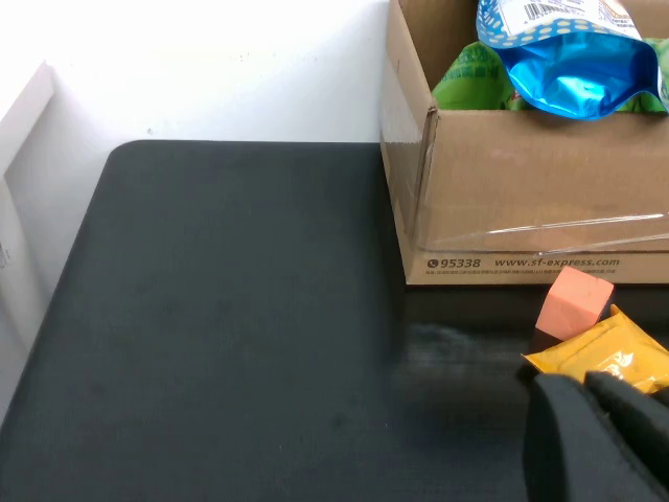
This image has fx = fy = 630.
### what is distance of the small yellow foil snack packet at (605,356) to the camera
About 40.7 cm

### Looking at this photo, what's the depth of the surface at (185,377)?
About 42.0 cm

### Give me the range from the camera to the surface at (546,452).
About 10.0 cm

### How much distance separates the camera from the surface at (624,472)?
About 7.9 cm

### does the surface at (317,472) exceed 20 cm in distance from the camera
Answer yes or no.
Yes

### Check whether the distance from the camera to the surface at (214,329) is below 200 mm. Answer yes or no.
No

